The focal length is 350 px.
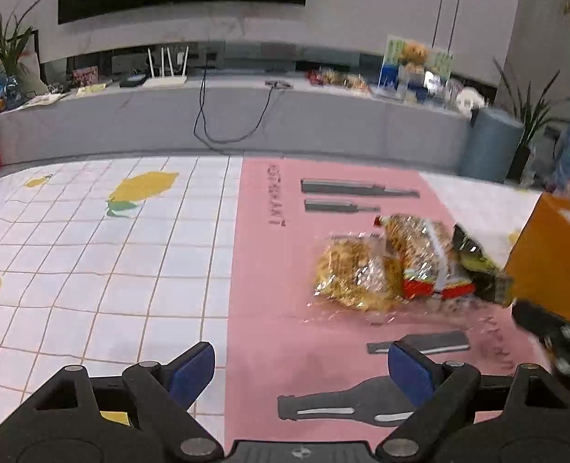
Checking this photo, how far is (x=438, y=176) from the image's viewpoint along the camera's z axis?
1.772ft

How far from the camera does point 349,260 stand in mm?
296

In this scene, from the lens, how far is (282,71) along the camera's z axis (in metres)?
1.60

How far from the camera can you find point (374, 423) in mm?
203

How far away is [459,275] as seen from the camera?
0.28 meters

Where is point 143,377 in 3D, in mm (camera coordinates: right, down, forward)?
(-40, 40, 85)

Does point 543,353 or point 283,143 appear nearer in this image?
point 543,353

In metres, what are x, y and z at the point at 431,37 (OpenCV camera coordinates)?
(0.720, -1.007, 1.437)

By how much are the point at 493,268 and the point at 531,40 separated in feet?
6.66

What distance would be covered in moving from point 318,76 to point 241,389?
1570 mm

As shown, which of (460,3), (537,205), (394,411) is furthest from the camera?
(460,3)

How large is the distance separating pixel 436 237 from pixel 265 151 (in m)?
1.29

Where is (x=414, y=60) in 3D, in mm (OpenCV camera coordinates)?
(624, -864, 1469)

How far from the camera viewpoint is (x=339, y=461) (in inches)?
2.01

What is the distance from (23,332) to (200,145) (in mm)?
1327

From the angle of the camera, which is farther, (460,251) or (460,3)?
(460,3)

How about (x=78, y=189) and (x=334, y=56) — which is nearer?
(x=78, y=189)

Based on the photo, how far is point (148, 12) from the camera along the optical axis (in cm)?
128.6

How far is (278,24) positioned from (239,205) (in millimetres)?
1363

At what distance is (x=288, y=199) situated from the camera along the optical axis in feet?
1.41

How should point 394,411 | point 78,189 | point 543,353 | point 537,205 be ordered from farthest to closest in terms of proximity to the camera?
point 78,189 → point 537,205 → point 543,353 → point 394,411

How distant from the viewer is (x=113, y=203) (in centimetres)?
39.7

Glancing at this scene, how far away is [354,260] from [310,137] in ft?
4.17
